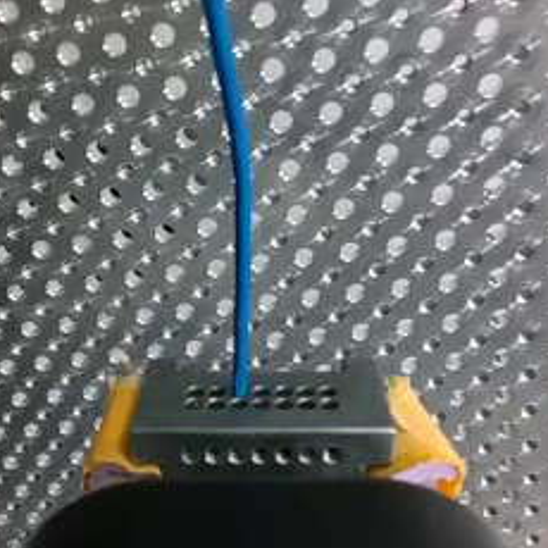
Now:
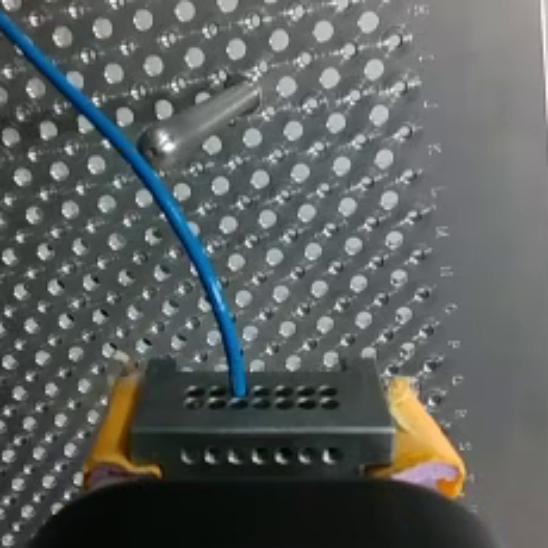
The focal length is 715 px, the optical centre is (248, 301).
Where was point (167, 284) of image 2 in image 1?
[169, 54]
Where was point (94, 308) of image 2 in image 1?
[73, 93]
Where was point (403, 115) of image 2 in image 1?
out of view
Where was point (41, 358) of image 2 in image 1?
[10, 168]
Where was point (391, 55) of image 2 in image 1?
out of view
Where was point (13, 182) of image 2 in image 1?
out of view
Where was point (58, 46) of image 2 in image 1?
out of view
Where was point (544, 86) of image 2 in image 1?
out of view
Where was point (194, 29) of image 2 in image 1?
out of view
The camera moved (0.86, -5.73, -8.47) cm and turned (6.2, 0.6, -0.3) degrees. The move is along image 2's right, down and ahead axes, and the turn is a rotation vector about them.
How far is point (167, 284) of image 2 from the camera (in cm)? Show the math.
Same point in image 1: (169, 54)
Lens distortion: small
Without the rotation = (169, 54) rotated by (-6.2, -0.6, 0.3) degrees = (165, 137)
Shift in y = 137 - 284 = -147 px
Pixels from centre = 137 - 301 = -164 px
Depth = (focal length * move down - pixels from centre * move ahead) / shift = (715 * (-5.73) - (-164) * (-8.47)) / (-147) = (-4096.95 - 1389.08) / (-147) = -5486.03 / (-147) = 37.3 cm
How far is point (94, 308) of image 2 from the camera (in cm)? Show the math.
Same point in image 1: (73, 93)
Lens distortion: small
Without the rotation = (73, 93) rotated by (-6.2, -0.6, 0.3) degrees = (70, 173)
Shift in y = 173 - 308 = -135 px
Pixels from centre = 173 - 301 = -128 px
Depth = (focal length * move down - pixels from centre * move ahead) / shift = (715 * (-5.73) - (-128) * (-8.47)) / (-135) = (-4096.95 - 1084.16) / (-135) = -5181.11 / (-135) = 38.4 cm
